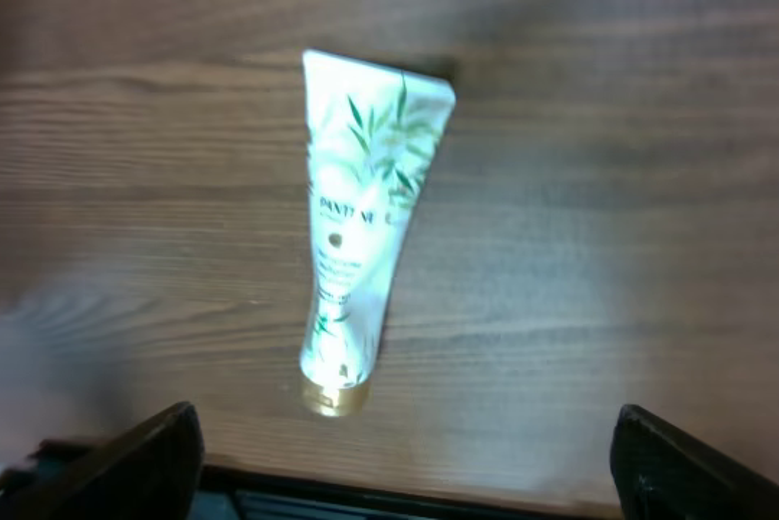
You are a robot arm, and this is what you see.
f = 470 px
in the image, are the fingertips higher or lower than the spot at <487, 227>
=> The fingertips are lower in the image.
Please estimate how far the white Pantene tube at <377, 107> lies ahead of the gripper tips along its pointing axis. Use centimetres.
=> That'd be 14.3 centimetres.
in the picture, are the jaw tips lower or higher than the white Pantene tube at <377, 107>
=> In the picture, the jaw tips appear lower than the white Pantene tube at <377, 107>.
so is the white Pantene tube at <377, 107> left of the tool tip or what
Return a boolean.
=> True
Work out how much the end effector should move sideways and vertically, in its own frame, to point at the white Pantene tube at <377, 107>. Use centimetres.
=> Shift 1.3 centimetres left and 4.6 centimetres up.
